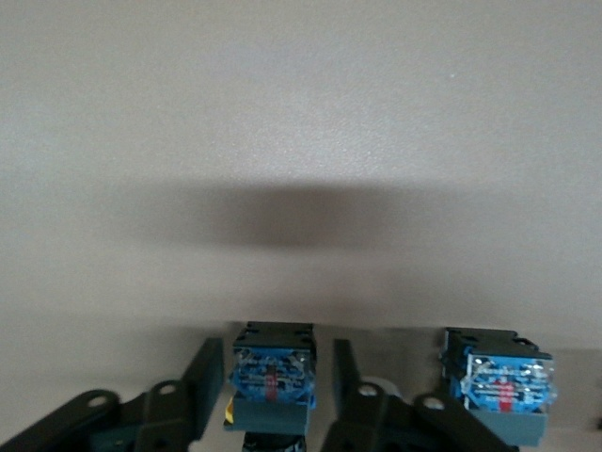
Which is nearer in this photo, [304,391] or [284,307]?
[304,391]

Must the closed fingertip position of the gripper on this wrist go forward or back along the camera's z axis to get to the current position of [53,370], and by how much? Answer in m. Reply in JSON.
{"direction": "forward", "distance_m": 0.022}

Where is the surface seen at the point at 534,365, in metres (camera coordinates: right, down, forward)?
(0.092, 0.055, 0.144)

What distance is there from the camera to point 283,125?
163mm

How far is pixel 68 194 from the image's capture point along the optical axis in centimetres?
17.3

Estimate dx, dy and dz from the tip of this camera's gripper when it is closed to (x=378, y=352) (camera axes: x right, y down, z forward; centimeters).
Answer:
(4.7, 0.0, 1.1)

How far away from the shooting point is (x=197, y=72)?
0.16m

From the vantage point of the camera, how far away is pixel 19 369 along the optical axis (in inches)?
7.37

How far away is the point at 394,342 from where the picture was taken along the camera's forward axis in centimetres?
17.4

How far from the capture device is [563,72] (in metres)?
0.15

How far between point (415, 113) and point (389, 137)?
1.5 cm

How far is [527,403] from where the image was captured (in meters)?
0.14

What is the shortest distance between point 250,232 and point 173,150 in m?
0.05

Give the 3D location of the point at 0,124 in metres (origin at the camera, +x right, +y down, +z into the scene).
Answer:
(-0.143, -0.049, 0.171)

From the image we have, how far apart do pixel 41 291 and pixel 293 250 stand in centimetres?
12.9

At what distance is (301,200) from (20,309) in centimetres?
15.3

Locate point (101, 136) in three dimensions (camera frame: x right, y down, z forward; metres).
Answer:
(-0.095, -0.043, 0.169)

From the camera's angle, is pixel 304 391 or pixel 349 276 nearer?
pixel 304 391

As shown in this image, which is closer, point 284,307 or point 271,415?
point 271,415

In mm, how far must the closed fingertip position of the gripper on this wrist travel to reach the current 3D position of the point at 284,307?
24

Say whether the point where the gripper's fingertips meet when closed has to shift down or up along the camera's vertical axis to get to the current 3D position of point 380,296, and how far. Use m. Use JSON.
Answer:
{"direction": "up", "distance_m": 0.028}

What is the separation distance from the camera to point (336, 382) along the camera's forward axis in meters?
0.14

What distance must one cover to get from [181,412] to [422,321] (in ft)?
0.37

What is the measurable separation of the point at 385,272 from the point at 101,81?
0.517 feet

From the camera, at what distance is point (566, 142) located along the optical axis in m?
0.16
